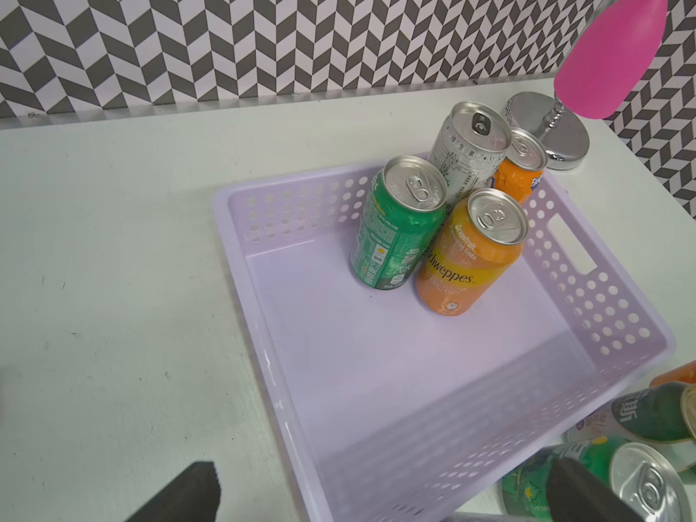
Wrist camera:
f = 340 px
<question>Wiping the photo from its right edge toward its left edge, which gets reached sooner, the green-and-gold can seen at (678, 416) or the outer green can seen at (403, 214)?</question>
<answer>the green-and-gold can</answer>
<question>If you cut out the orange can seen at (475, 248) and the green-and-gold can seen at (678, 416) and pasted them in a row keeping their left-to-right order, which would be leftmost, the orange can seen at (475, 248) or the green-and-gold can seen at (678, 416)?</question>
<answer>the orange can</answer>
